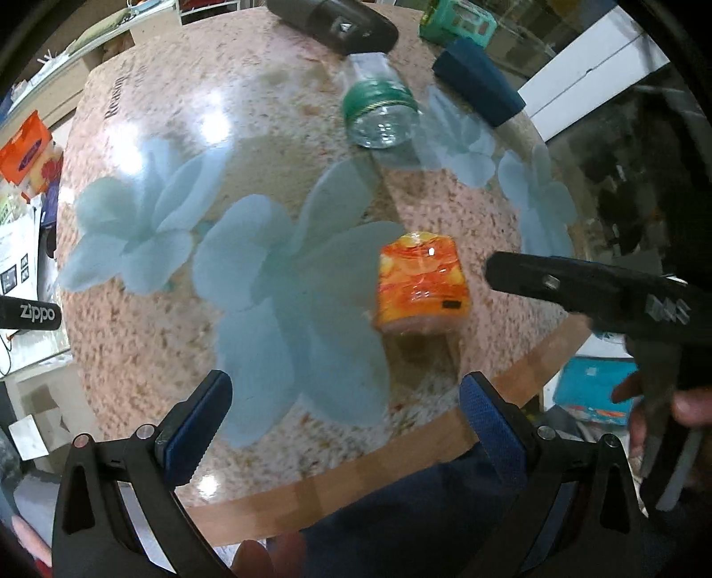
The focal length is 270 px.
- the spot at column 216, row 394 depth: 3.7 in
- the spot at column 398, row 221 distance from viewpoint: 8.9 in
- lens-to-spot at column 231, row 374 distance: 7.2 in
- depth at the spot at column 275, row 75: 8.4 in
- camera depth of the spot at column 212, row 446: 6.8 in
